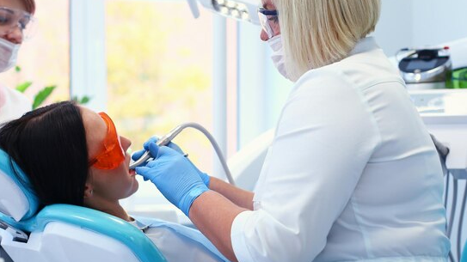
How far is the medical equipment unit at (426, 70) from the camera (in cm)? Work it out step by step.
Endpoints: (397, 66), (451, 66)
Real span ≈ 20.8 cm
Apparent span = 451 − 397 = 54 px
Focal length ≈ 700 px
Depth = focal length × real span / apparent span = 700 × 20.8 / 54 = 269.6 cm
